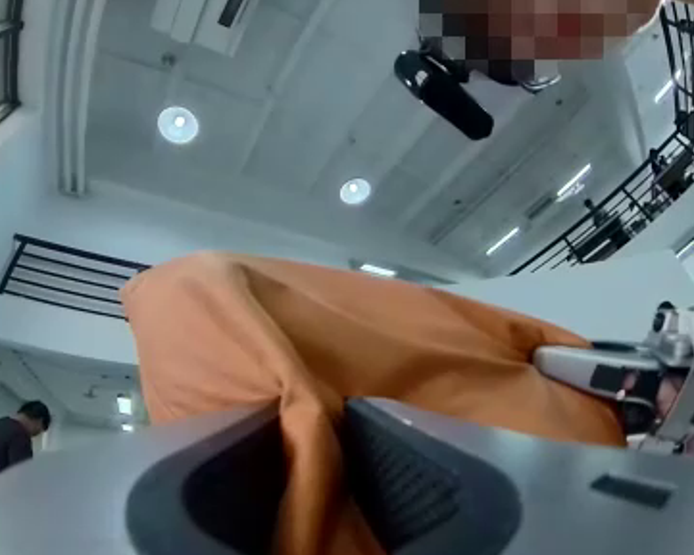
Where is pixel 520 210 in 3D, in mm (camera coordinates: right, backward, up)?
(5092, -7771, 1899)

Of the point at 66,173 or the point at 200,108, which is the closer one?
the point at 66,173

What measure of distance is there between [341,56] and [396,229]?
4.505 m

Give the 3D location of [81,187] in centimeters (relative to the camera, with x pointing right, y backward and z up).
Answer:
(-365.6, -296.8, 121.0)

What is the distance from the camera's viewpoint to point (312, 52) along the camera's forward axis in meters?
3.661

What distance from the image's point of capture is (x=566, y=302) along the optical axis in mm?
3428

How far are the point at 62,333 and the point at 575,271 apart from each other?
606.0 cm

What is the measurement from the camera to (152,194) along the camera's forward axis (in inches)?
145.34

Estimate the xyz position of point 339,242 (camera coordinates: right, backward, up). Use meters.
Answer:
(-0.150, -5.752, 0.692)

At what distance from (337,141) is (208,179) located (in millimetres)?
2463

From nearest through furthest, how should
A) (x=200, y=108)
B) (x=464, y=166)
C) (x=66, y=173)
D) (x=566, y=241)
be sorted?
(x=66, y=173)
(x=200, y=108)
(x=566, y=241)
(x=464, y=166)

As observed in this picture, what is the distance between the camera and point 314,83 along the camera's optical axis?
160.38 inches

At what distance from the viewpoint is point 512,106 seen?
4983 millimetres

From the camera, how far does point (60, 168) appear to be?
263.5 cm

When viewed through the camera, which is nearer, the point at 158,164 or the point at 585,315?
the point at 585,315

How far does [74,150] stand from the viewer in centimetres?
256.0

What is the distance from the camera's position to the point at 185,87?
344.8 centimetres

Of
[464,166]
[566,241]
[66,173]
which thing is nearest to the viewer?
[66,173]

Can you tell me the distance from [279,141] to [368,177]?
6.729 ft

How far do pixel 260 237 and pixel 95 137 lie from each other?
3.320 metres

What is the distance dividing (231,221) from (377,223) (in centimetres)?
380.2

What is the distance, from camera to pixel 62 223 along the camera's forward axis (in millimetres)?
2685

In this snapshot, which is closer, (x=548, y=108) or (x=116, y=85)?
(x=116, y=85)
